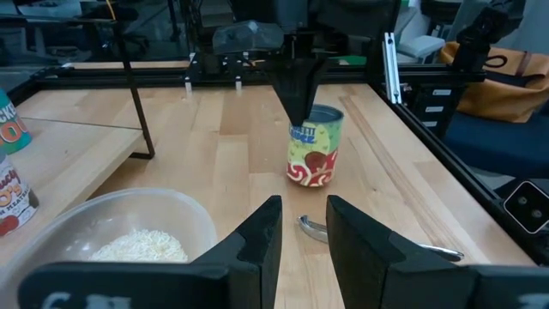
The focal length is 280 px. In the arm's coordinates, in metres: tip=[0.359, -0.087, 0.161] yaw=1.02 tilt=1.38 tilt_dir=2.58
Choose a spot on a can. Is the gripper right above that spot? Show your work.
Can: pixel (314, 143)
Where the gripper would land: below the picture
Error right in the picture ~ 0.034 m
Error up in the picture ~ 0.187 m
Picture right, in the arm's axes = (cos(yaw), sin(yaw)) = (cos(1.02), sin(1.02)) = (0.523, 0.852)
Picture up, in the arm's axes = (-sin(yaw), cos(yaw)) = (-0.852, 0.523)
Move = error right * picture right + error up * picture up = 0.034 * (0.523, 0.852) + 0.187 * (-0.852, 0.523) = (-0.142, 0.127) m
Target = tip + move = (0.359, -0.087) + (-0.142, 0.127) = (0.217, 0.040) m
Length of the move = sqrt((-0.142)**2 + 0.127**2) = 0.191 m
Lined up (within 0.02 m)? 0.191 >= 0.02, so no
